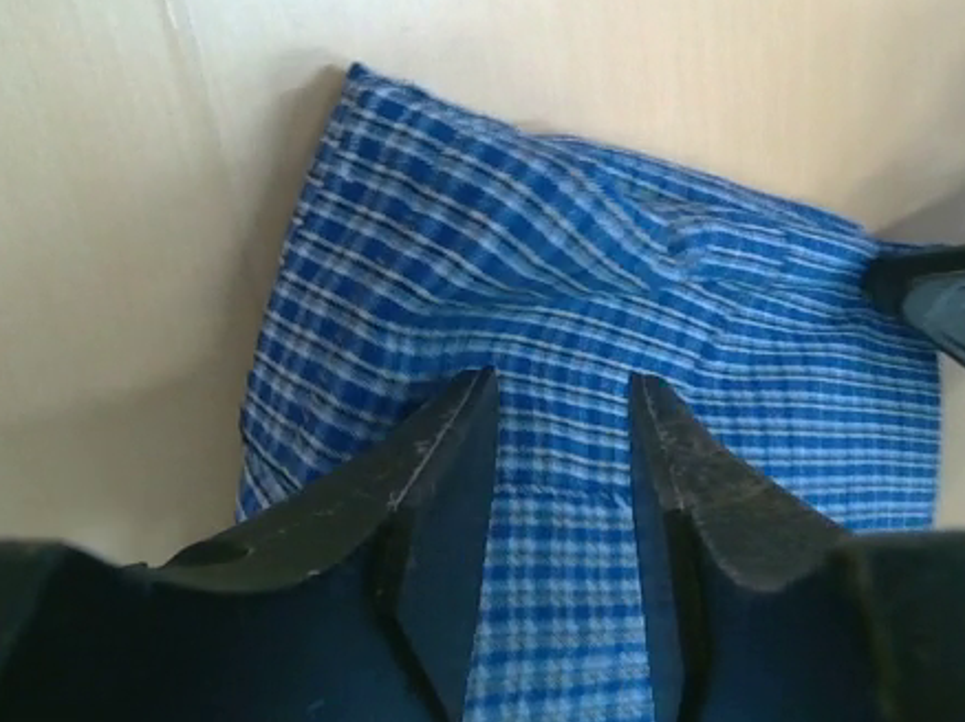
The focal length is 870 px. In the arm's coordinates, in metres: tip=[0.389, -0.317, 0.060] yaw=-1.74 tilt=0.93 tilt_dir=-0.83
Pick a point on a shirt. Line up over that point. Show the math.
Shirt: at (589, 271)
Where the gripper would land: (509, 367)
Error right in the image ≈ 0.016 m
Error up in the image ≈ 0.017 m
Image right, in the arm's axes = (cos(yaw), sin(yaw)) = (cos(-1.74), sin(-1.74)) = (-0.168, -0.986)
Image up, in the arm's axes = (-sin(yaw), cos(yaw)) = (0.986, -0.168)
Move = error right · image right + error up · image up = 0.016 · (-0.168, -0.986) + 0.017 · (0.986, -0.168) = (0.014, -0.019) m
Goal = tip + move = (0.389, -0.317) + (0.014, -0.019) = (0.403, -0.336) m
Length of the move = √(0.014² + (-0.019)²) = 0.024 m
Lined up already (within 0.02 m)? 0.024 ≥ 0.02, so no
